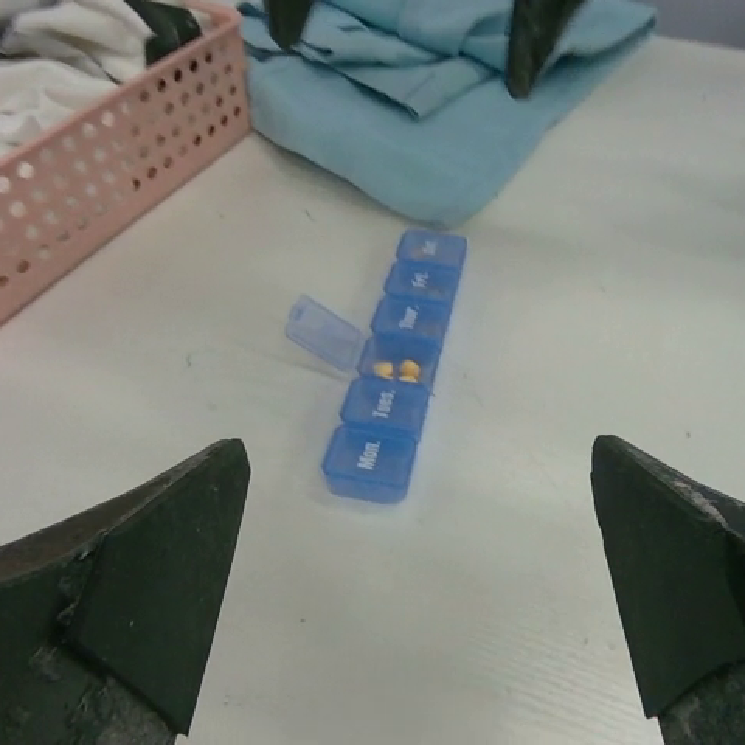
How far is the pink basket seen at [19, 224] laterally from where the fingertips are (centimeters)? Roughly is fine. Leave out the unit. Positive means left.
Answer: +22
If the end effector travels 20 cm straight along where it's pointed, does it stop short of the teal cloth seen at [388, 93]?
Answer: yes
tool tip to the translucent blue pill organiser seen at [371, 453], distance please
Give it in centimeters. Roughly is fine. Leave out the unit.
Answer: 12
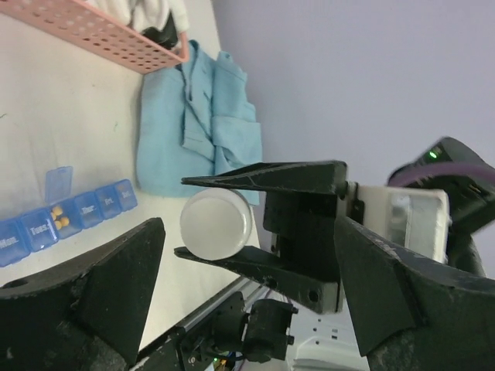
How far is the lid seen at [57, 179] laterally from where the fingertips are (centimeters)? Roughly is fine. Leave out the unit. Use signs: + is left.
Answer: +19
If the end effector travels 20 cm straight along where it's pointed, does it stop short of the lid seen at [57, 179]?
Answer: no
